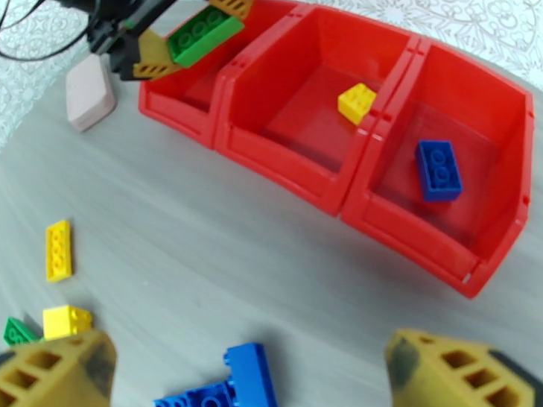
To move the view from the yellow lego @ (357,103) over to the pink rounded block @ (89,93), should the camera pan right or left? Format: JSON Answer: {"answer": "left"}
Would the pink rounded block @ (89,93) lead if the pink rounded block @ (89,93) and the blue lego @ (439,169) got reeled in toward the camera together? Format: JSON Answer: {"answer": "no"}
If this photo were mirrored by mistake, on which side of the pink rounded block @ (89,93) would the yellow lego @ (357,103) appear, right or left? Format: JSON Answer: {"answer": "left"}
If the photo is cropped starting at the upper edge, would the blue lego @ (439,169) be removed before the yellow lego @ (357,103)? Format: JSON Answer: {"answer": "no"}
